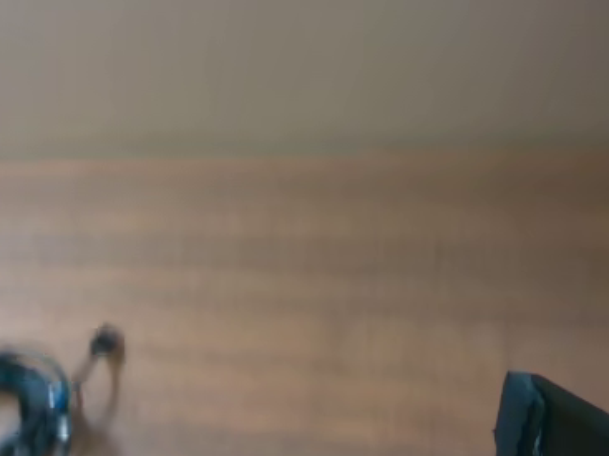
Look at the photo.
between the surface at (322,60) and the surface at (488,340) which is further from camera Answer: the surface at (322,60)
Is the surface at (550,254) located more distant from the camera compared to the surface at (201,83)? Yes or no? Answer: no
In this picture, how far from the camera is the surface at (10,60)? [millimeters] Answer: approximately 617 mm
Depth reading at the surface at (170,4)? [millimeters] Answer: approximately 565 mm
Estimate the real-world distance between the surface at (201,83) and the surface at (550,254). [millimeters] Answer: approximately 401 mm
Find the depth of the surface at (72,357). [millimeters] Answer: approximately 358 mm
